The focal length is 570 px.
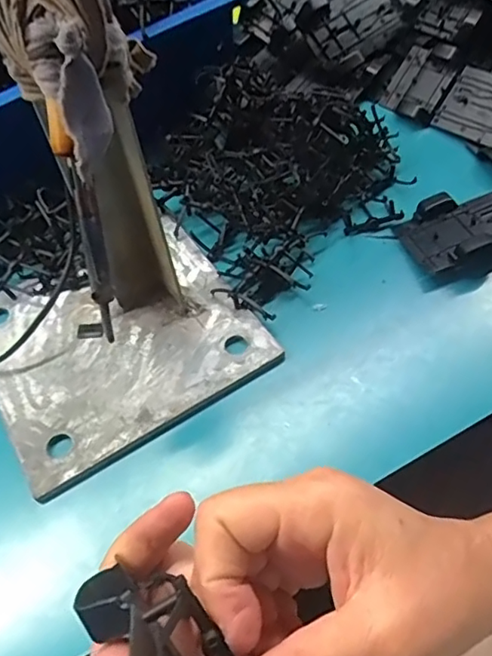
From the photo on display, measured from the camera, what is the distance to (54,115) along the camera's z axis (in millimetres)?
293

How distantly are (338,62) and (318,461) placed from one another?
43.1 centimetres

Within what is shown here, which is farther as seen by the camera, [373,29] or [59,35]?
[373,29]

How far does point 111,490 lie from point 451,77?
1.668 ft

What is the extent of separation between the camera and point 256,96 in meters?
0.522

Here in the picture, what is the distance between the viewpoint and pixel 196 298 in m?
0.468

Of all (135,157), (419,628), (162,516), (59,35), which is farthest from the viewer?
(135,157)

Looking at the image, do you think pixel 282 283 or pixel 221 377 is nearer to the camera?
pixel 221 377

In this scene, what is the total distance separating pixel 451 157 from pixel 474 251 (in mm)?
140

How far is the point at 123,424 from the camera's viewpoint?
0.407 metres

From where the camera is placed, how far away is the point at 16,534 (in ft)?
1.252

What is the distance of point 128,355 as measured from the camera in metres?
0.443

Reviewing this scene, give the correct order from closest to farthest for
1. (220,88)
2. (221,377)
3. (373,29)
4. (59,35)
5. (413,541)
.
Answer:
(413,541) → (59,35) → (221,377) → (220,88) → (373,29)

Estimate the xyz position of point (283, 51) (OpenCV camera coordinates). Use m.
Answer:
(0.041, -0.292, 0.603)

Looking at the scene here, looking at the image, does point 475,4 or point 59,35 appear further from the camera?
point 475,4

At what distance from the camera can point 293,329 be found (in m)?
0.446

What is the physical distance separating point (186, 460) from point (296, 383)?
97mm

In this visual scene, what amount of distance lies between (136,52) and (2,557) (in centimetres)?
32.0

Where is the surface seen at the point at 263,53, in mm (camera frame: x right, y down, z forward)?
(21, -292, 606)

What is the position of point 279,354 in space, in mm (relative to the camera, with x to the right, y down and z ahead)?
(27, 20, 429)

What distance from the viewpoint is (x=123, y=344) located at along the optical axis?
451 millimetres

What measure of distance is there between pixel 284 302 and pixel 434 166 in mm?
208

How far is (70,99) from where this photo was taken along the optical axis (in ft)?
0.930
